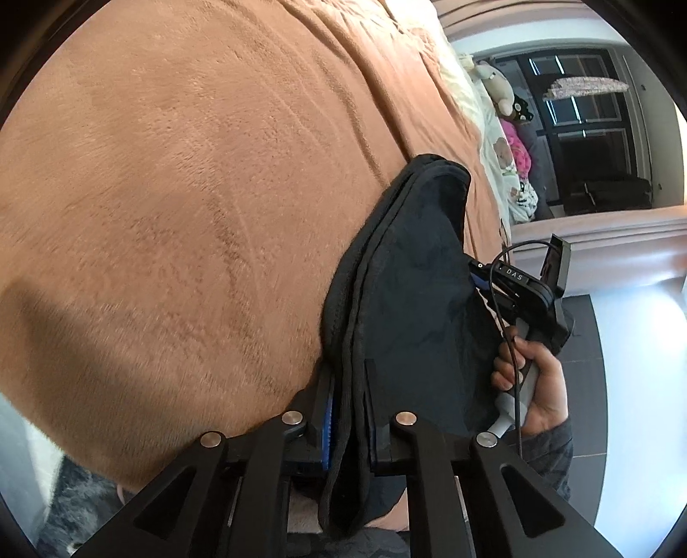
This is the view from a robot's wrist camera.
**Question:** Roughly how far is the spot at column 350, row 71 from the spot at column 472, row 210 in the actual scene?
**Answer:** 15.7 inches

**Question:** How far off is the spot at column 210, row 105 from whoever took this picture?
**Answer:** 3.4 inches

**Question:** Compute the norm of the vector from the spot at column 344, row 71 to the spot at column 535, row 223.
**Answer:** 69.9 inches

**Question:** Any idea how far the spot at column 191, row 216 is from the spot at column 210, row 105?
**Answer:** 2.3 inches

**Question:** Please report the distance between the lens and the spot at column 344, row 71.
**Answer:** 7.2 inches

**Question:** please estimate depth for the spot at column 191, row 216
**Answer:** 3.3 inches

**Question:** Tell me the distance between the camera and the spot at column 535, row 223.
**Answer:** 54.4 inches

